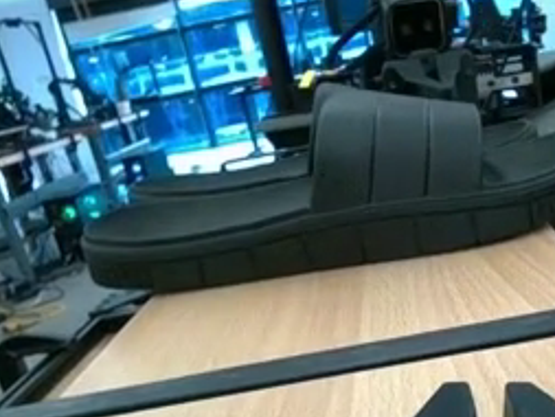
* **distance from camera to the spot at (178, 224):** 21 inches
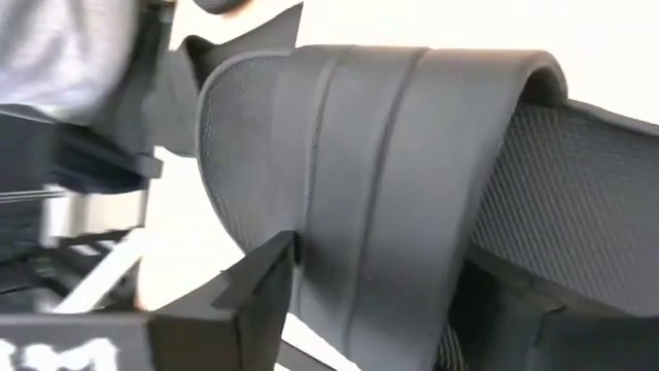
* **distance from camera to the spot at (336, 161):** 4 inches
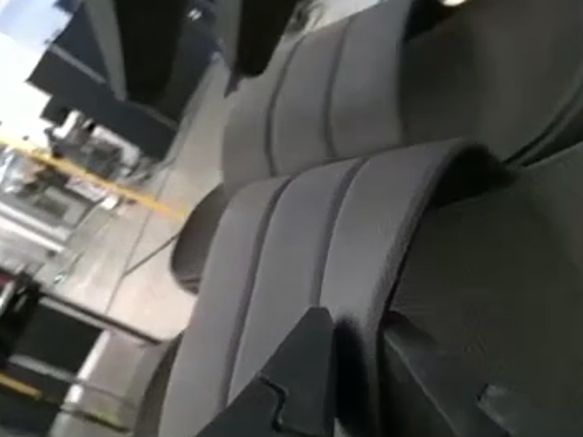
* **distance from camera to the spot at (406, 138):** 7 inches
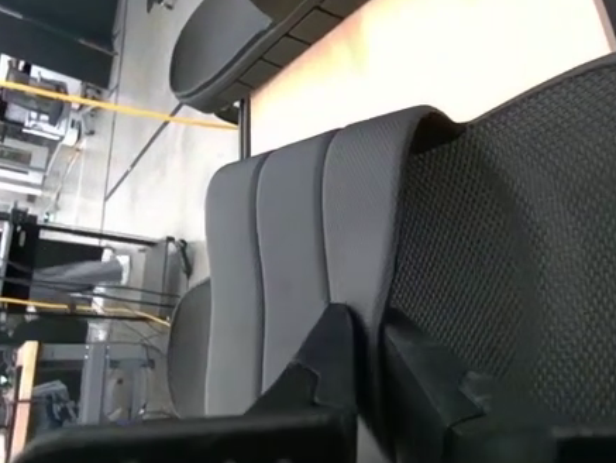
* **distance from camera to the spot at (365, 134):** 4 inches
